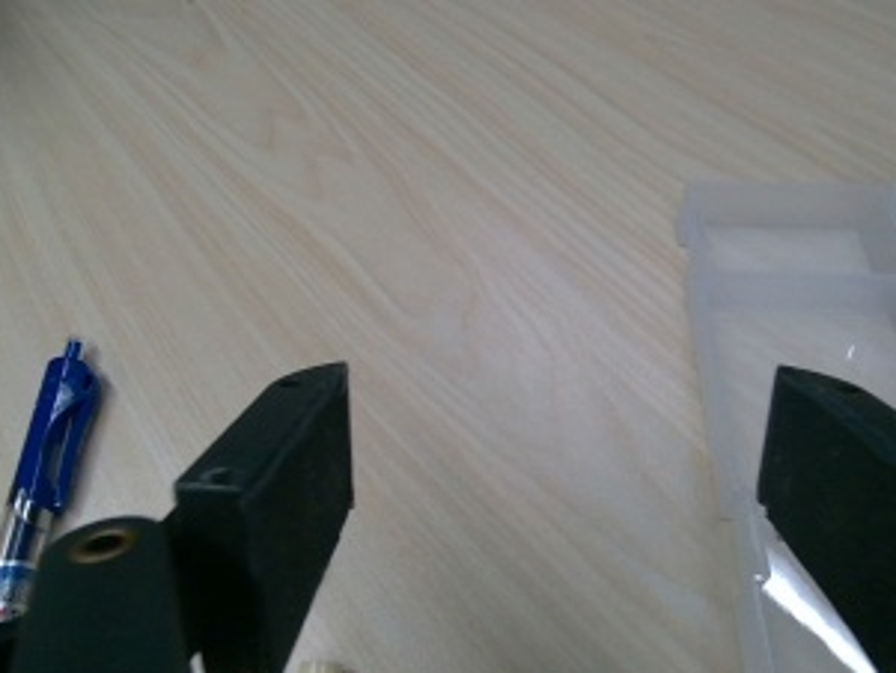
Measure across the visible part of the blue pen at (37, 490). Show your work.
Physical span ≈ 1.5 cm
Opposite edges: (12, 483), (66, 499)
Span in pixels = √((66 − 12)² + (499 − 483)²) = 56 px
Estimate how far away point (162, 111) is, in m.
0.29
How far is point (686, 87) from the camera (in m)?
0.29
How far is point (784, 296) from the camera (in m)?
0.22
